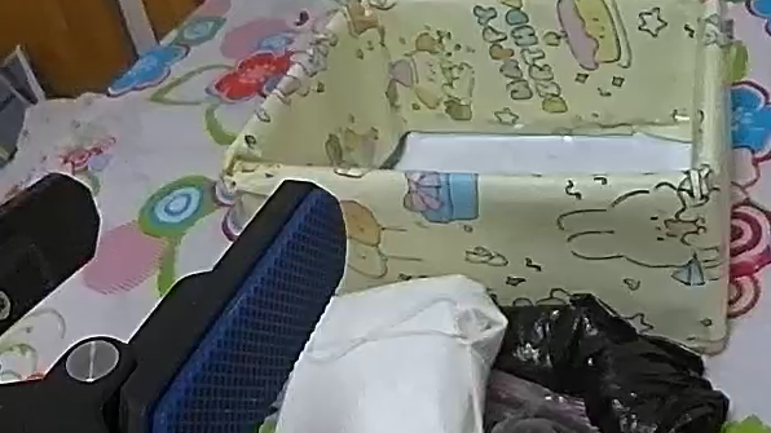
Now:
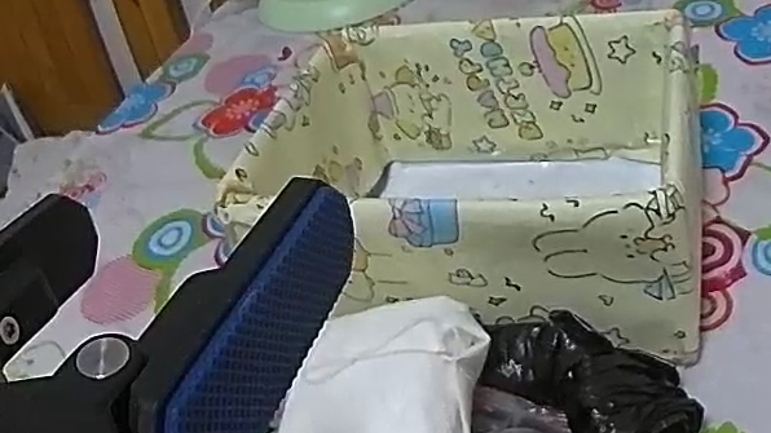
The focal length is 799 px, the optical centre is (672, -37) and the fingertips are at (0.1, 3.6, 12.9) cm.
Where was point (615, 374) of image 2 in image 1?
[638, 362]
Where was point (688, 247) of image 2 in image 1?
[720, 231]
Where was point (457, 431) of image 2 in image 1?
[469, 418]
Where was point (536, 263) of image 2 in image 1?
[559, 242]
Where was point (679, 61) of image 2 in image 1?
[715, 35]
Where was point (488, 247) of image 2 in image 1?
[509, 224]
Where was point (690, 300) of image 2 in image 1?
[718, 286]
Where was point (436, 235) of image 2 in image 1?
[454, 211]
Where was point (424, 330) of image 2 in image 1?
[439, 311]
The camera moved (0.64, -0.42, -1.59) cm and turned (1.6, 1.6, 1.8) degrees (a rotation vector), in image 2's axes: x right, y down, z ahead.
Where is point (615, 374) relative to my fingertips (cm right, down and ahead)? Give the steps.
Match in image 1: (638, 362)
Lens distortion: too large to triangulate
Estimated depth ~ 26.8 cm
Right of the camera ~ -2.1 cm
Down from the camera ~ 15.3 cm
From the fingertips = (right, down, depth) - fingertips = (-2.1, 15.3, 26.8) - (0.1, 3.6, 12.9) = (-2.2, 11.7, 13.9) cm
Would the fingertips close on that exact spot? no
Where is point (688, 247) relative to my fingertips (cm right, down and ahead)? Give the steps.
Match in image 1: (720, 231)
Lens distortion: small
Corrected for the turn = (720, 231) rotated by (-1.6, -1.6, -1.8) degrees = (707, 254)
Disparity in x = 707 - 688 = 19 px
Pixels from centre = 707 - 672 = 35 px
Depth = (focal length * move right - pixels from centre * move ahead) / disparity = (799 * 0.64 - 35 * (-1.59)) / 19 = (511.36 - (-55.65)) / 19 = 567.01 / 19 = 29.8 cm
Right of the camera ~ 0.6 cm
Down from the camera ~ 11.1 cm
From the fingertips = (right, down, depth) - fingertips = (0.6, 11.1, 29.8) - (0.1, 3.6, 12.9) = (0.5, 7.5, 16.9) cm
Would the fingertips close on that exact spot? no
